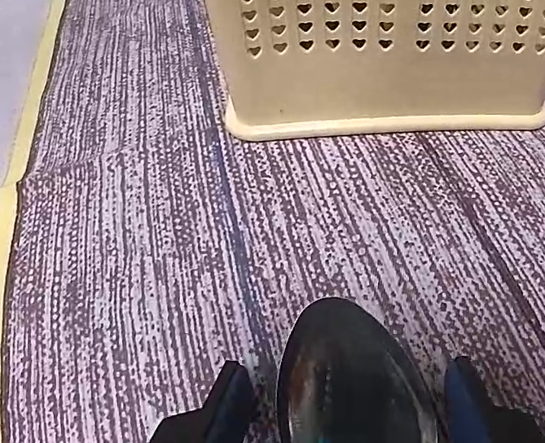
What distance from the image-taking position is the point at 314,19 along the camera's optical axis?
154 mm

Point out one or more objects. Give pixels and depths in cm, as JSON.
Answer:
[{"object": "steel spoon", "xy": [356, 421], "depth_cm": 10.1}, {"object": "round table", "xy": [150, 217], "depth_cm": 17.2}]

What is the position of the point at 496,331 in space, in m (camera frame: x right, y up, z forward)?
(0.062, -0.031, 0.128)

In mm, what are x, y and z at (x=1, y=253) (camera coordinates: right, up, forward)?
(-104, -11, 171)

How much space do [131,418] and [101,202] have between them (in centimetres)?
8.5

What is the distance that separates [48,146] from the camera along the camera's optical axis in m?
0.210

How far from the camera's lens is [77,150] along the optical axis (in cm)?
20.3

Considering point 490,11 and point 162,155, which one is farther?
point 162,155

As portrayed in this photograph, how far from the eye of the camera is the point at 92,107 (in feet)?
0.736

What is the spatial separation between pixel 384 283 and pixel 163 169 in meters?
0.095

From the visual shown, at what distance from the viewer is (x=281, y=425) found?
0.107 meters

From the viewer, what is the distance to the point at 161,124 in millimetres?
205

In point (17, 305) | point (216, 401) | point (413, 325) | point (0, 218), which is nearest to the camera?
point (216, 401)

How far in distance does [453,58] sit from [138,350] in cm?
14.1

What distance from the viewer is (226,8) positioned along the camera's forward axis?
151 mm

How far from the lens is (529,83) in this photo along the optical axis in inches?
6.52

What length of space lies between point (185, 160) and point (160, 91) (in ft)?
0.176

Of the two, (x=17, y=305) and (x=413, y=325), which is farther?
(x=17, y=305)
